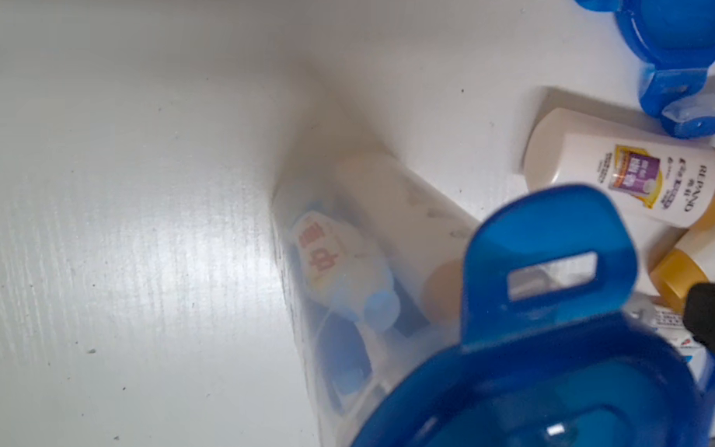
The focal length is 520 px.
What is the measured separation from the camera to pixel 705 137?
27.3cm

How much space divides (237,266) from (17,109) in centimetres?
9.7

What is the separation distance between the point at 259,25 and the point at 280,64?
0.052 ft

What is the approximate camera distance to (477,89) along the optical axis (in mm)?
227

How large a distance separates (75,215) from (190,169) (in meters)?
0.04

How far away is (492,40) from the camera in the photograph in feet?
0.72

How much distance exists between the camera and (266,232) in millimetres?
223

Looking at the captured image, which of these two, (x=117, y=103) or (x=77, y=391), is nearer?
(x=117, y=103)

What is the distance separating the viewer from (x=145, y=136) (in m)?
0.20

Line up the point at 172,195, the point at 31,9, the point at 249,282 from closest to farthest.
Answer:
1. the point at 31,9
2. the point at 172,195
3. the point at 249,282

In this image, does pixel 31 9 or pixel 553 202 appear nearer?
pixel 553 202

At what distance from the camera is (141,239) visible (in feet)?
0.68

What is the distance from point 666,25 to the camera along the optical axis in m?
0.23

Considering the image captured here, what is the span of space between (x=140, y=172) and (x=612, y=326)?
0.17 m

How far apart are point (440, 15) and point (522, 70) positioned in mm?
48

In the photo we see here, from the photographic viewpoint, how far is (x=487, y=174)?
24.5 centimetres

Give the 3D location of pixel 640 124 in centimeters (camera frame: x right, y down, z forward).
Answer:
(14.2, -4.7, 25.9)

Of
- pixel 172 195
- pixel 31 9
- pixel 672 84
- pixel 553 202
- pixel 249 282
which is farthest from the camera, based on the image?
pixel 672 84

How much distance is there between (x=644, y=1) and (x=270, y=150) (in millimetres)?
176

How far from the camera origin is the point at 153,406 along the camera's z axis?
0.780 feet

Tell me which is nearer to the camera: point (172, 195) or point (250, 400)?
point (172, 195)

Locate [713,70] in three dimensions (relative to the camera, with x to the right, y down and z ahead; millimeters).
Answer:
(183, -74, 262)

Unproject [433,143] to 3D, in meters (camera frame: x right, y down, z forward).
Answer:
(0.034, -0.034, 0.230)
